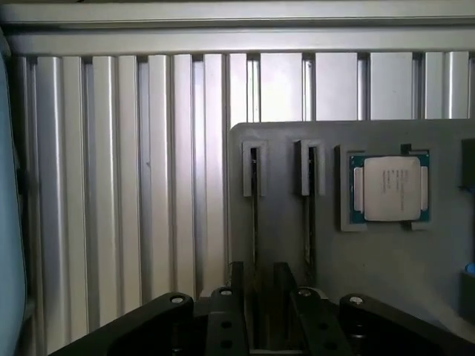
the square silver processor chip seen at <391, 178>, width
about 38 mm
